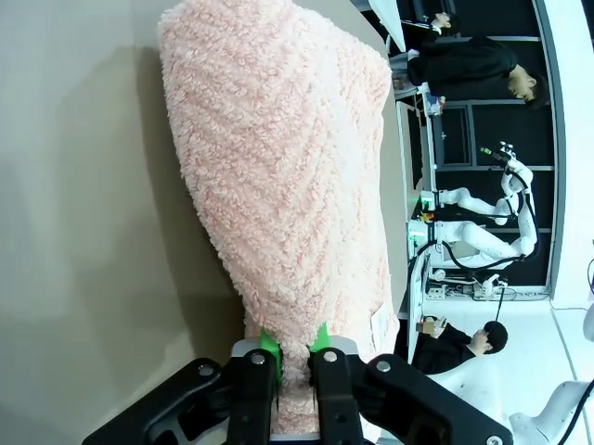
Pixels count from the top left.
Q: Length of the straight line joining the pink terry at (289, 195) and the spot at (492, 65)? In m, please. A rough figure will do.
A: 1.9 m.
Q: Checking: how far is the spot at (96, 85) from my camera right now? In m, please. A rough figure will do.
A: 0.1 m.
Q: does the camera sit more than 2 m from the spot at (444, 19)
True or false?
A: True.
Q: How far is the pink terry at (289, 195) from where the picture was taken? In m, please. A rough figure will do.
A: 0.1 m.
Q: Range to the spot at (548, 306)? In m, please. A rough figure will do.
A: 3.6 m.
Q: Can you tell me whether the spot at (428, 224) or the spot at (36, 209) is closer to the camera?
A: The spot at (36, 209).
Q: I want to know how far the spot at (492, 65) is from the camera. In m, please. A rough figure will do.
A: 1.5 m.
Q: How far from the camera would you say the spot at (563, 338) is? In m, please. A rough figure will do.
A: 2.9 m.
